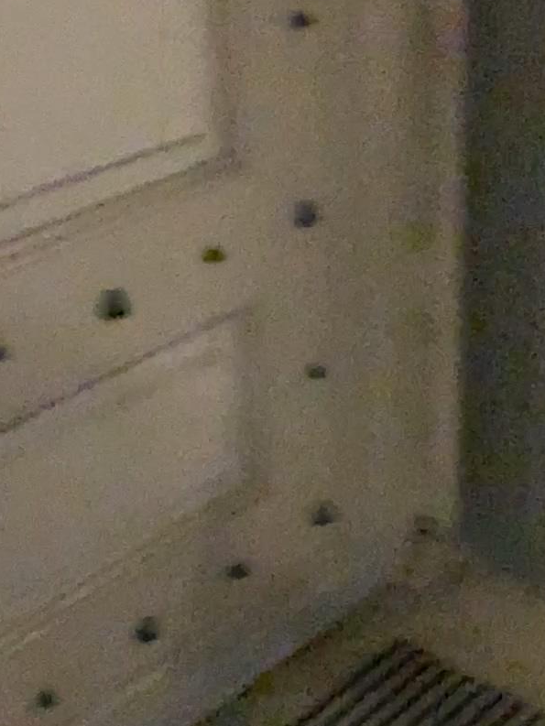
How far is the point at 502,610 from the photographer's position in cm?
235

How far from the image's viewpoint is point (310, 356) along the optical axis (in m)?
2.11

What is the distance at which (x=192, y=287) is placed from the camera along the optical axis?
191cm

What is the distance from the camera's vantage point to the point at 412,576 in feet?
7.86

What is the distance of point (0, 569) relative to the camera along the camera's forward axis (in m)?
1.81

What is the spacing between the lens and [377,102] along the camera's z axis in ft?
6.63

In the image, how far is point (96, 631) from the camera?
6.43 feet

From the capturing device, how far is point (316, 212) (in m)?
2.02

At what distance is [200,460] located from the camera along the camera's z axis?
2022 millimetres
